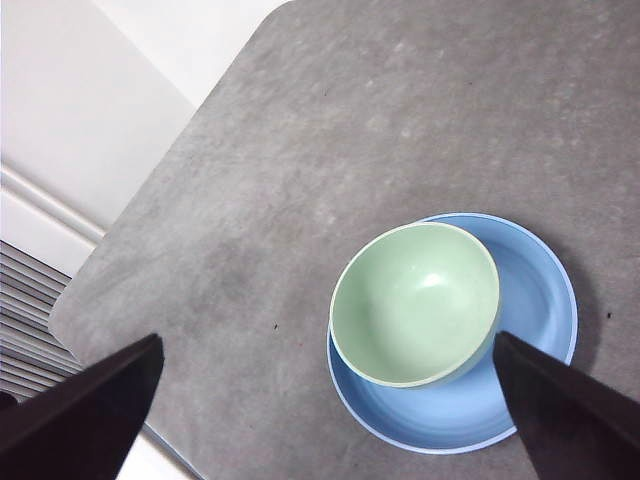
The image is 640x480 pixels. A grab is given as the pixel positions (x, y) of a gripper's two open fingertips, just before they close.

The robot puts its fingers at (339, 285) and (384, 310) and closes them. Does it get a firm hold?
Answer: Yes

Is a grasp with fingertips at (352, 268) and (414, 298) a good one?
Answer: Yes

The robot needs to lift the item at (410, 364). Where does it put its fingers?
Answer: [[347, 376], [417, 314]]

